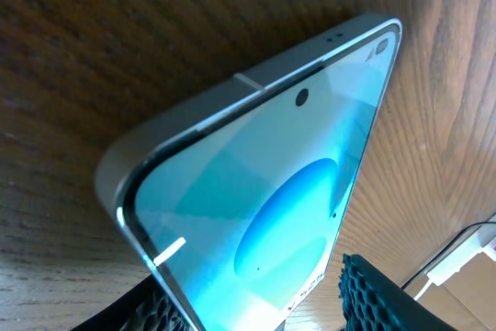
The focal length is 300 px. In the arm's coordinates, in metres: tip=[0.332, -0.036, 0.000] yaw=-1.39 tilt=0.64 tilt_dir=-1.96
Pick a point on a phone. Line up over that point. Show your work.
Phone: at (225, 179)
Going straight down, the gripper lands at: (260, 271)
Gap right in the image ≈ -0.008 m
Gap up in the image ≈ 0.050 m
Image right, in the arm's axes = (cos(yaw), sin(yaw)) = (cos(-1.39), sin(-1.39)) = (0.180, -0.984)
Image up, in the arm's axes = (-sin(yaw), cos(yaw)) = (0.984, 0.180)
Move = gap right × image right + gap up × image up = -0.008 × (0.180, -0.984) + 0.050 × (0.984, 0.180) = (0.048, 0.017) m
Goal = tip + move = (0.332, -0.036) + (0.048, 0.017) = (0.380, -0.019) m
Distance to move = √(0.048² + 0.017²) = 0.051 m
Lined up already (within 0.02 m)? 0.051 ≥ 0.02, so no
